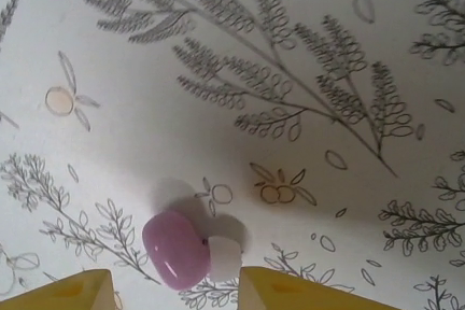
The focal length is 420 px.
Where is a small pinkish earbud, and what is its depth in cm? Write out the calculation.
Position in the image: (181, 254)
Edge pixels: (142, 233), (229, 278)
Size in pixels = √((229 - 142)² + (278 - 233)²) = 98 px
Actual size ≈ 2.8 cm
Distance from the camera = focal length · actual size / size in pixels = 420 · 2.8 / 98 = 12.0 cm
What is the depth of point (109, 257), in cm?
12.9
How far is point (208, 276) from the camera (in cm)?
11.9
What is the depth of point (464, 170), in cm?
9.9
